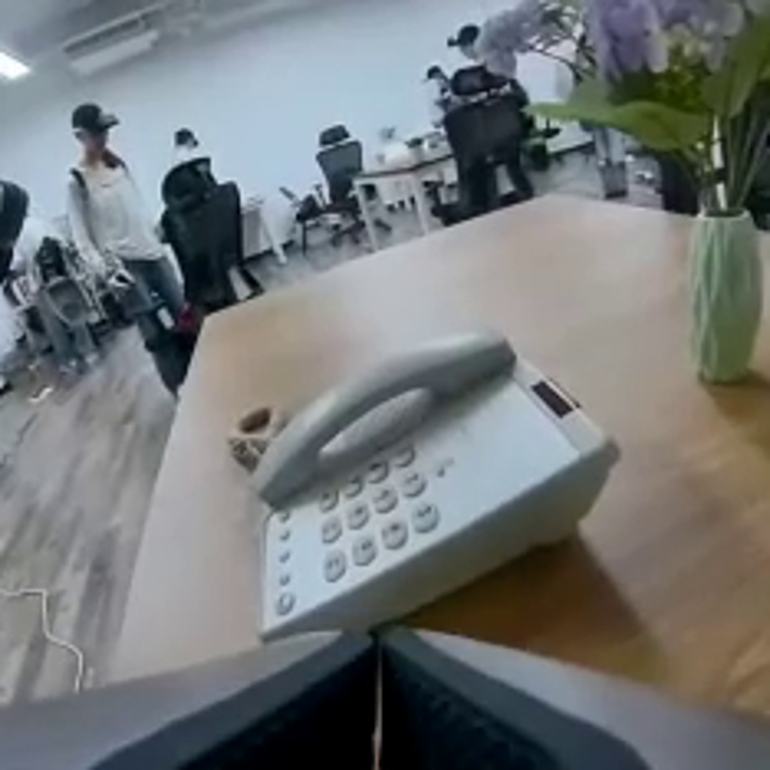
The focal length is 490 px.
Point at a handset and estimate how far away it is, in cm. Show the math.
Location: (439, 370)
Edges: (254, 481), (495, 332)
Size in the image = √((495 − 254)² + (481 − 332)²) = 283 px
Physical size ≈ 19.0 cm
Depth = focal length × physical size / size in the image = 490 × 19.0 / 283 = 32.9 cm
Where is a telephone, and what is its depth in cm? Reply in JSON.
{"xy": [445, 462], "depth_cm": 27.2}
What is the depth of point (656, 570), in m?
0.23
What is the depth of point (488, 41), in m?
0.26
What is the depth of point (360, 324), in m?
0.67
